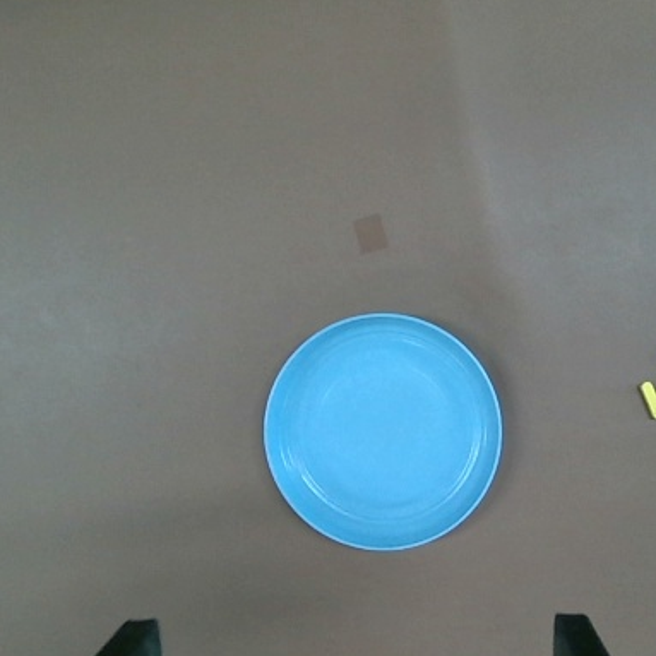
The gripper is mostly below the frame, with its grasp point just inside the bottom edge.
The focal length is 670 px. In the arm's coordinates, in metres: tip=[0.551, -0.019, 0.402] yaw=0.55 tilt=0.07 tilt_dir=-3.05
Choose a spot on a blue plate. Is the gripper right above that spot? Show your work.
Blue plate: pixel (384, 430)
Going straight down, the gripper lands at: (420, 424)
Offset right in the picture ≈ -0.031 m
Offset up in the picture ≈ -0.005 m
Picture right, in the arm's axes = (cos(yaw), sin(yaw)) = (cos(0.55), sin(0.55)) = (0.853, 0.523)
Picture up, in the arm's axes = (-sin(yaw), cos(yaw)) = (-0.523, 0.853)
Move = offset right × picture right + offset up × picture up = -0.031 × (0.853, 0.523) + (-0.005) × (-0.523, 0.853) = (-0.024, -0.020) m
New position = tip + move = (0.551, -0.019) + (-0.024, -0.020) = (0.527, -0.039) m
Length of the move = √((-0.024)² + (-0.020)²) = 0.031 m
Lined up (within 0.02 m)? 0.031 ≥ 0.02, so no
